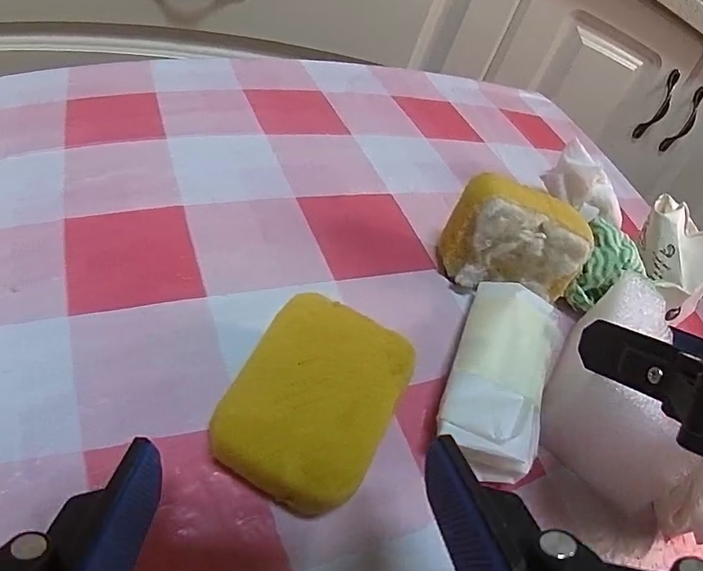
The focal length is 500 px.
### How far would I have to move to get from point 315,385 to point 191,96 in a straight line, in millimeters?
225 millimetres

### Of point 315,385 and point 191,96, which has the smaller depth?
point 315,385

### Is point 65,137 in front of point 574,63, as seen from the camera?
yes

